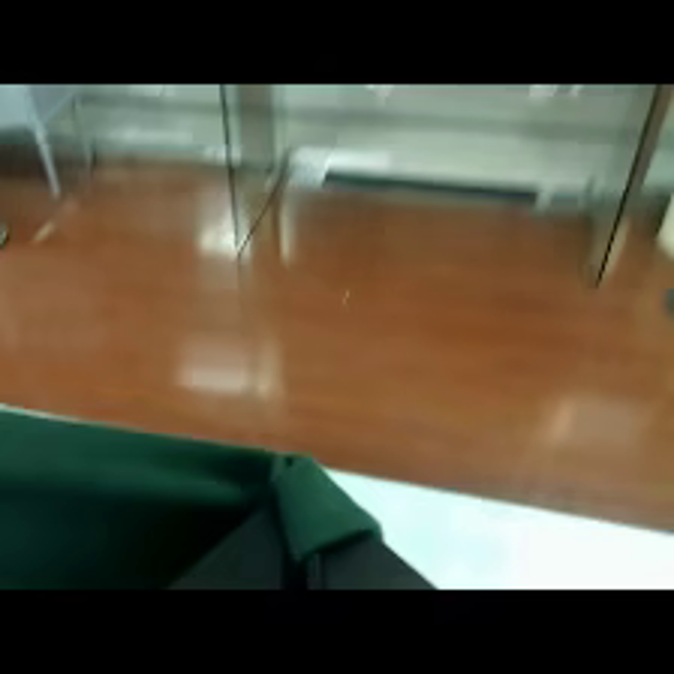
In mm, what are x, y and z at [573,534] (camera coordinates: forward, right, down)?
(839, 341, 194)

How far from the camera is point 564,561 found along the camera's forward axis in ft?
2.667

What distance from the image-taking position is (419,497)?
34.87 inches

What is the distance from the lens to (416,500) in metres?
0.882

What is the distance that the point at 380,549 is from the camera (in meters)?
0.147

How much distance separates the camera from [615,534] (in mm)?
841

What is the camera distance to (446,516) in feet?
2.833

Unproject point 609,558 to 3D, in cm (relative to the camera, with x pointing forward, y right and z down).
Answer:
(81.6, 37.3, 21.7)

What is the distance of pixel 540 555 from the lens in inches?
32.28

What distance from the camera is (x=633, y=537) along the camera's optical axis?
83.7 centimetres

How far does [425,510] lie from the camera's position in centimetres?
87.1
